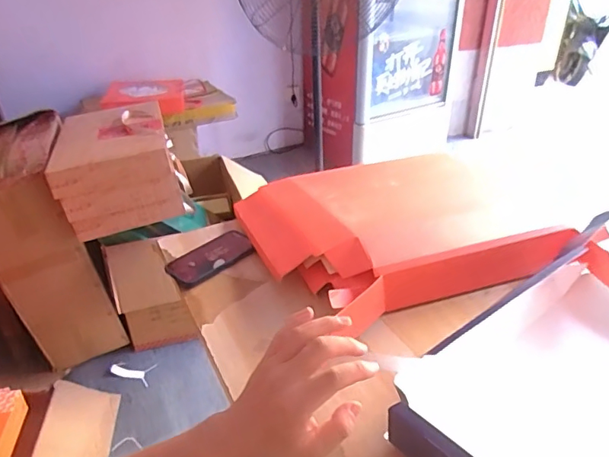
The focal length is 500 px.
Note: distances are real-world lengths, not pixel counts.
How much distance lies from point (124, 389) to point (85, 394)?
0.15 metres

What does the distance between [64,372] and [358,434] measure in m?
1.51

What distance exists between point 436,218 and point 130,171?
904 millimetres

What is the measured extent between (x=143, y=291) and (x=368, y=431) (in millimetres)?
1159

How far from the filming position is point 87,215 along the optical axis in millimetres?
1433

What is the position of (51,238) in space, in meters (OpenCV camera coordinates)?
(-0.758, 0.028, 1.468)

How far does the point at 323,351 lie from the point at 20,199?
4.027 ft

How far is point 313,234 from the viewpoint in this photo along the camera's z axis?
83.4 centimetres

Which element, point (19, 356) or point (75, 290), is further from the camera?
point (19, 356)

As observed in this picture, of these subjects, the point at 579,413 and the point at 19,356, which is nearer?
the point at 579,413

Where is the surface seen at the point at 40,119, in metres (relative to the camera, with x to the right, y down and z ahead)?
(-0.909, -0.374, 1.689)

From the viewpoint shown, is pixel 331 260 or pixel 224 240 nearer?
pixel 331 260

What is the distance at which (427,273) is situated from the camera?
2.571ft

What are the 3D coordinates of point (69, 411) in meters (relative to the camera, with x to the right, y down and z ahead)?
(-0.704, 0.549, 1.472)

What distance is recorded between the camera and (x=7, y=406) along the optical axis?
138.2 centimetres

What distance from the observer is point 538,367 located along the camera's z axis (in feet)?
2.21

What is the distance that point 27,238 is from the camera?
1.45 meters

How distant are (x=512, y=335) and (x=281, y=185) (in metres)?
0.55

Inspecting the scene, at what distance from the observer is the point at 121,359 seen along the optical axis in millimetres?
1809

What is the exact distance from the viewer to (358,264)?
2.520 ft

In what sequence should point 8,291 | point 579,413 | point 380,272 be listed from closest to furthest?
point 579,413
point 380,272
point 8,291

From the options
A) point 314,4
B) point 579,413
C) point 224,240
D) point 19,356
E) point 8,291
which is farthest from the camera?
point 314,4

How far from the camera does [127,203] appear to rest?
1451mm
